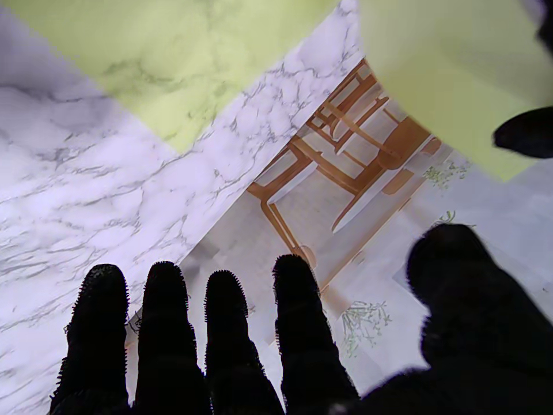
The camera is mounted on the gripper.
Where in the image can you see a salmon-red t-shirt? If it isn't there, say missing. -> missing
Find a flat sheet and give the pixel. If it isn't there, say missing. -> 159,63
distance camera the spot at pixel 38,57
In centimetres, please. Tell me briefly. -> 13.5 cm or so.
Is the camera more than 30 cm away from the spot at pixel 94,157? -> no
